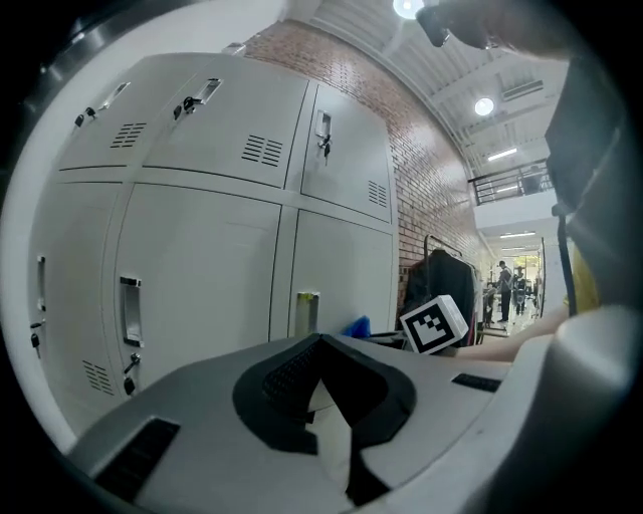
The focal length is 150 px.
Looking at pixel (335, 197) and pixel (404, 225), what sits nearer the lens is pixel (335, 197).
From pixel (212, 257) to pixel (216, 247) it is 16 millimetres.
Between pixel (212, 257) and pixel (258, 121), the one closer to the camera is pixel (212, 257).
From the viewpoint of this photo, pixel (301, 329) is 251 millimetres away.
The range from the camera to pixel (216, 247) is 200 millimetres.
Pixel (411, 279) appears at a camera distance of 1046 millimetres.
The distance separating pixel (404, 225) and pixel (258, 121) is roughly 1190 millimetres.
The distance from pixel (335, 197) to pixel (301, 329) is 268 millimetres.
